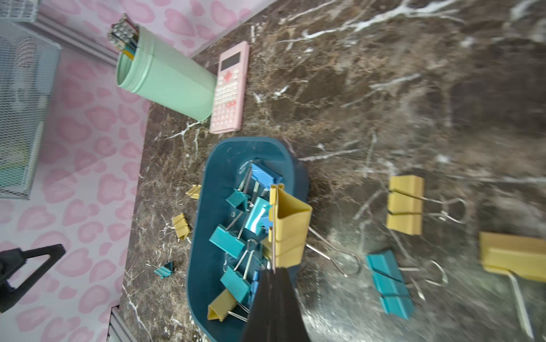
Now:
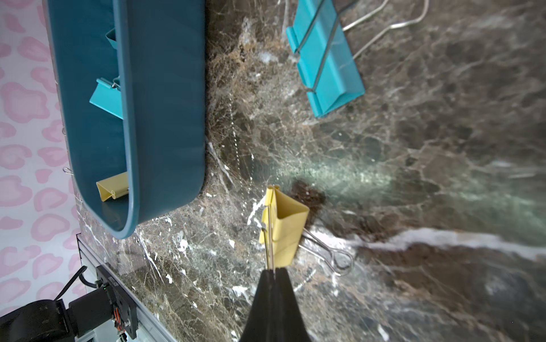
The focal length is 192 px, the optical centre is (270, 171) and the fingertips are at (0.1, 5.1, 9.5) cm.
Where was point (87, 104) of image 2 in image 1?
[207, 241]
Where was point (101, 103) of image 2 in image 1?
[217, 242]
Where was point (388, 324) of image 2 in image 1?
out of view
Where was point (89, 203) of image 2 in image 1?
[197, 318]
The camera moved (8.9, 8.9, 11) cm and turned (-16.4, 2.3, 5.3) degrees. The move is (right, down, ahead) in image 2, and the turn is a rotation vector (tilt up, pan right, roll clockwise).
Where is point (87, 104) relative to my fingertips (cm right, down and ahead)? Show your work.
Same point in image 1: (207, 241)
Lens distortion: small
Corrected for the turn = (207, 241) rotated by (16.4, -2.3, -5.3) degrees = (207, 189)
Shift in x = 207 - 87 = 120 px
Pixels from centre = 207 - 270 = -63 px
Depth = (focal length · move right - pixels from centre · move ahead) / shift = (192 · 8.9 - (-63) · 11) / 120 = (1708.8 - (-693)) / 120 = 2401.8 / 120 = 20.0 cm
Right of the camera ≈ -19.2 cm
Down from the camera ≈ -6.6 cm
From the fingertips = (right, down, depth) - fingertips = (-19.2, -6.6, 20.0) - (0.1, 5.1, 9.5) = (-19.3, -11.7, 10.5) cm
Between the fingers? no
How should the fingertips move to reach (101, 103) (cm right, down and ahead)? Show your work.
Same point in image 1: (217, 242)
Lens distortion: small
Corrected for the turn = (217, 242) rotated by (16.4, -2.3, -5.3) degrees = (216, 189)
Shift in x = 216 - 101 = 115 px
Pixels from centre = 216 - 270 = -54 px
Depth = (focal length · move right - pixels from centre · move ahead) / shift = (192 · 8.9 - (-54) · 11) / 115 = (1708.8 - (-594)) / 115 = 2302.8 / 115 = 20.0 cm
Right of the camera ≈ -17.7 cm
Down from the camera ≈ -6.6 cm
From the fingertips = (right, down, depth) - fingertips = (-17.7, -6.6, 20.0) - (0.1, 5.1, 9.5) = (-17.8, -11.7, 10.5) cm
Between the fingers? no
